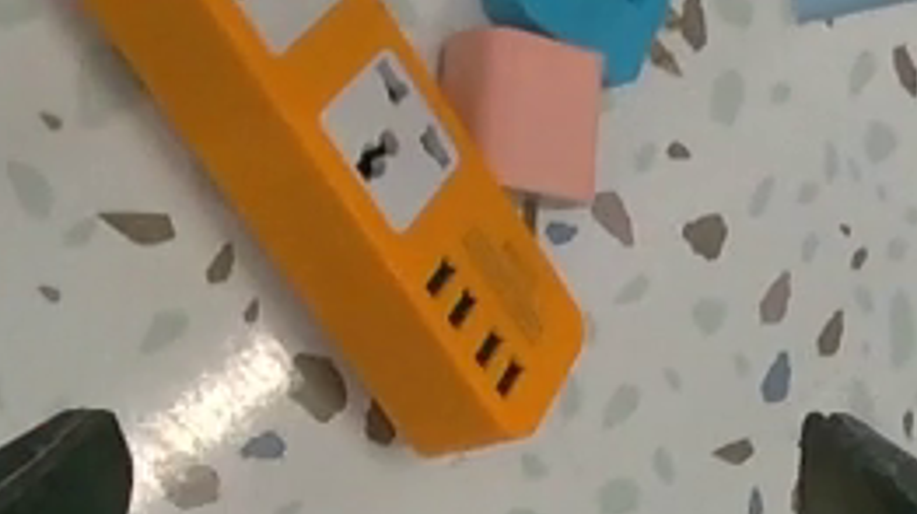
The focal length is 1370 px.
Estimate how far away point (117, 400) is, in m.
0.307
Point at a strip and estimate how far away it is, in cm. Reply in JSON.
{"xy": [320, 127], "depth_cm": 30.2}
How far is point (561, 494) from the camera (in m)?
0.389
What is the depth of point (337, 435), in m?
0.344
